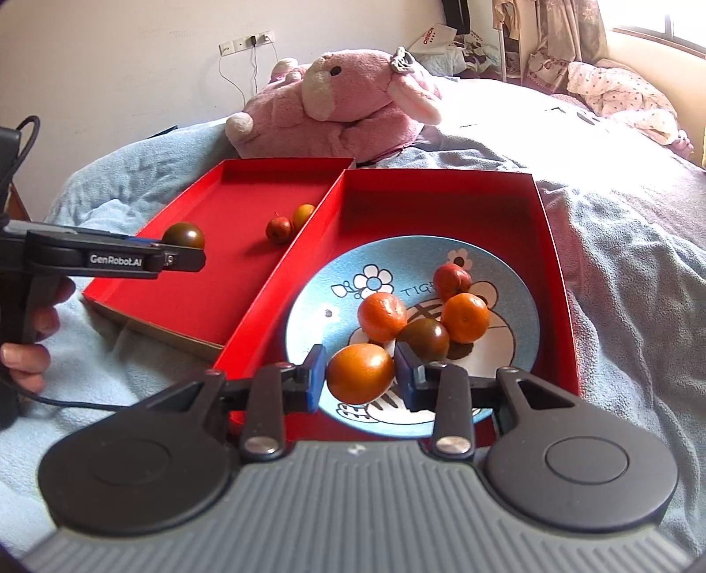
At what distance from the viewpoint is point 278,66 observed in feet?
2.021

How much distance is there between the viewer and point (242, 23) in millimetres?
1522

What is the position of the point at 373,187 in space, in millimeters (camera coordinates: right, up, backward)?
(19, 107, -404)

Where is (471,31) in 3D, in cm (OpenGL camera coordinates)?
(84.2, 179.0, -184.5)

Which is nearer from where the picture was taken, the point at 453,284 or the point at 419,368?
the point at 419,368

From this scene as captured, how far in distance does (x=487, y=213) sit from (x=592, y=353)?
20.5cm

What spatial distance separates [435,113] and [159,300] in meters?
0.483

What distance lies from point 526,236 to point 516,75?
2120mm

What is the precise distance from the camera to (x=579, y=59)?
1.303 m

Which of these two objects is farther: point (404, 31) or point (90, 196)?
point (404, 31)

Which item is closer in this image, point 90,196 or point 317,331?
point 317,331

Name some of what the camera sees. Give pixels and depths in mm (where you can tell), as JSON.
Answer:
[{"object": "orange tomato", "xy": [360, 373], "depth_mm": 130}, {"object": "blue plate", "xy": [508, 265]}]

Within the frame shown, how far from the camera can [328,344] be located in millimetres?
275

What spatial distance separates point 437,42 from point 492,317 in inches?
95.38

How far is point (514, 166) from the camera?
44.4cm

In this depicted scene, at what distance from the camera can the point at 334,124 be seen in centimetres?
53.3

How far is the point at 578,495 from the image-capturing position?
3.6 cm

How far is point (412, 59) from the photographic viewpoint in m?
0.472
